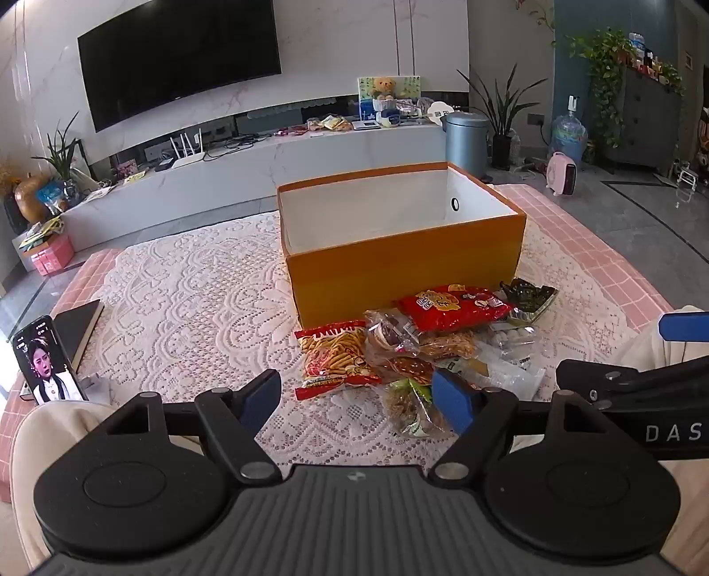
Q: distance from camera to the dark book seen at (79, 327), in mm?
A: approx. 425 millimetres
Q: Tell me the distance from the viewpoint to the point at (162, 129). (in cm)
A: approx. 160.3 centimetres
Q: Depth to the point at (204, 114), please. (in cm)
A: approx. 162.7 centimetres
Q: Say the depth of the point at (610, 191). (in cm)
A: approx. 172.5 centimetres
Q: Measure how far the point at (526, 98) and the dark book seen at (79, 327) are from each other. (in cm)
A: approx. 273.2 centimetres
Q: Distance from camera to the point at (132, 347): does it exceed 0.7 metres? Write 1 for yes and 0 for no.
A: 0
